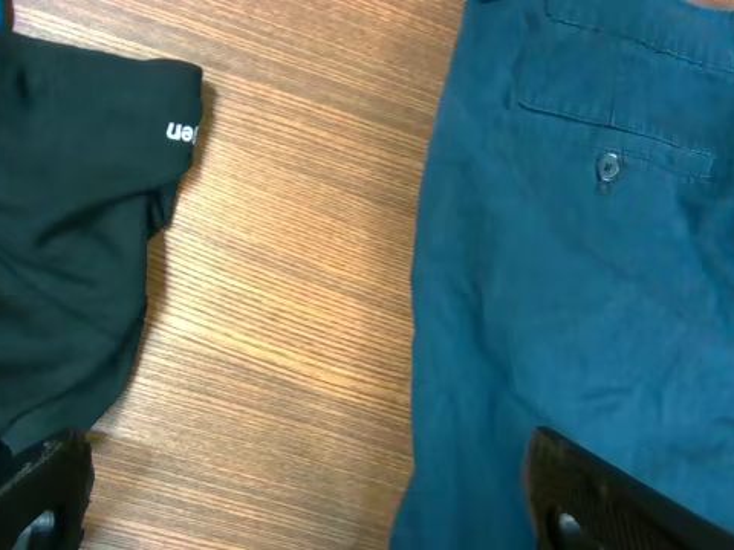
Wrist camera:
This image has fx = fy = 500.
- Quick check: fingertips to the cloth at [607, 258], along the approach axis, how far? I need it in centimetres. Leave out the unit.
= 16.1
- How far must the arm move sideways so the gripper is aligned with the cloth at [607, 258]? I need it in centimetres. Leave out the unit. Count right as positive.
= 15.2
